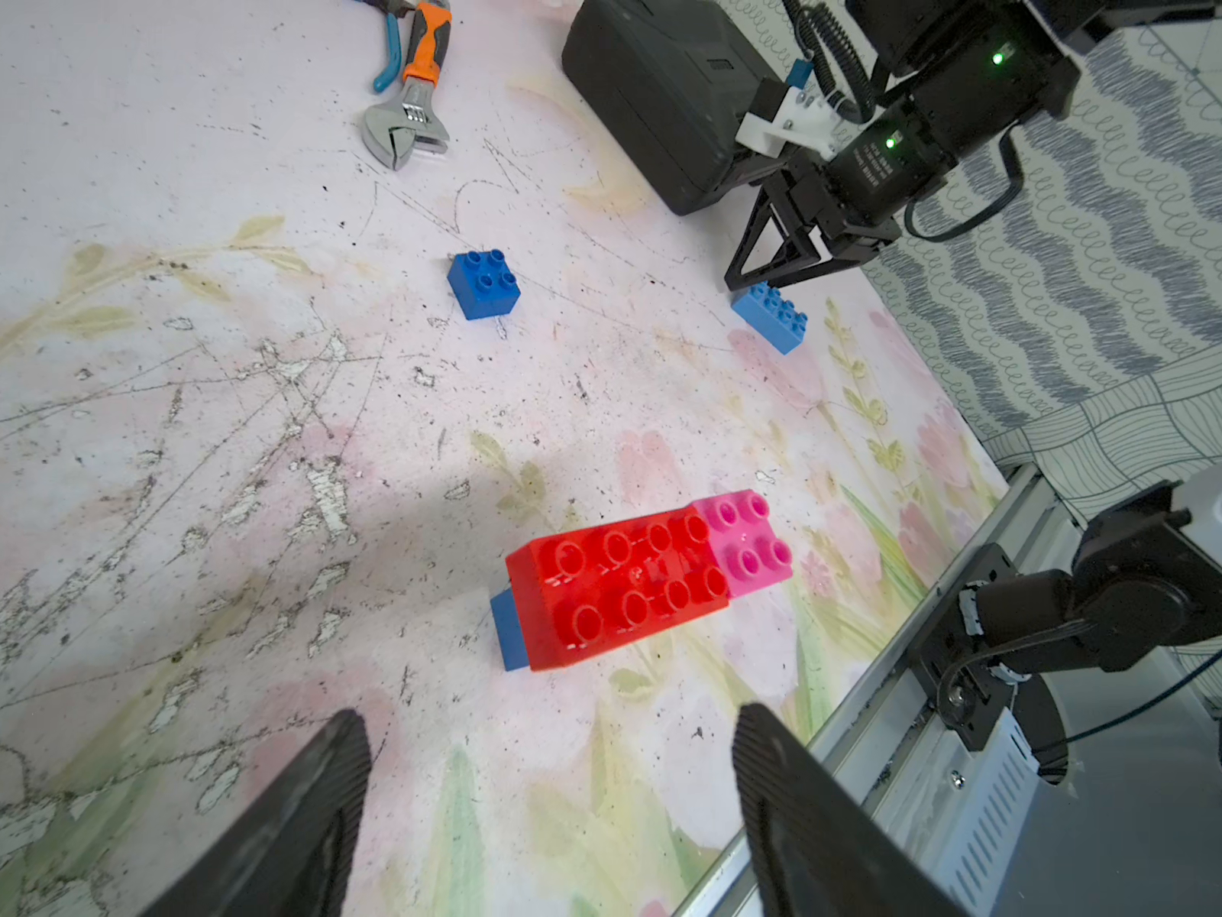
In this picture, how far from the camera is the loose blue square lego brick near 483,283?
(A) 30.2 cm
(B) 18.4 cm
(A) 30.2 cm
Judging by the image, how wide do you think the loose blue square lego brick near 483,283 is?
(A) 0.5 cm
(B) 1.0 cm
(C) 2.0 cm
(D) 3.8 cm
(D) 3.8 cm
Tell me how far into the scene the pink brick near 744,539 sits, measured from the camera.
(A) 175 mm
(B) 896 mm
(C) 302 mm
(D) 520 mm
(A) 175 mm
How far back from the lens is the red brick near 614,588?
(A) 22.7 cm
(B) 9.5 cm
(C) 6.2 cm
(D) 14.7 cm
(D) 14.7 cm
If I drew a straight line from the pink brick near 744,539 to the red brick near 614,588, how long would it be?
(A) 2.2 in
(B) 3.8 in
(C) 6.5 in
(A) 2.2 in
